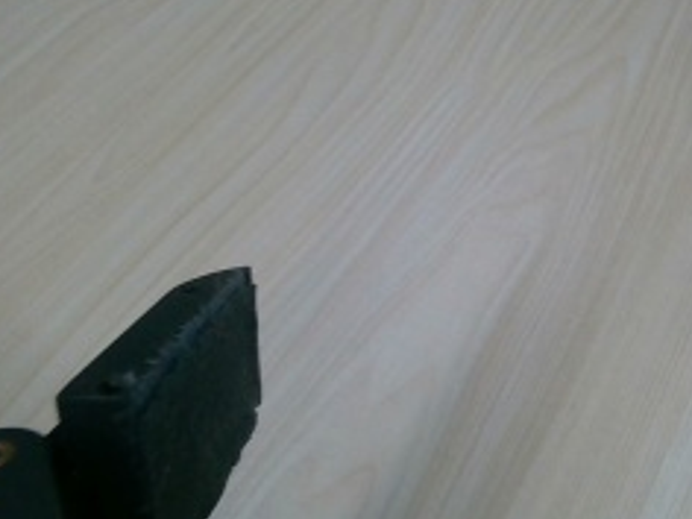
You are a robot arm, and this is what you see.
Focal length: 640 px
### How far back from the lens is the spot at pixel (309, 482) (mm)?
228 millimetres from the camera.

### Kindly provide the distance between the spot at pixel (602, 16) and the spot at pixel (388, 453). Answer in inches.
10 inches or so.

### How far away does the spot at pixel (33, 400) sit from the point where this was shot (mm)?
That's 261 millimetres.

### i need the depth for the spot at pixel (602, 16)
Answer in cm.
33 centimetres.

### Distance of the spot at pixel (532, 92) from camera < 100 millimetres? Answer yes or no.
No

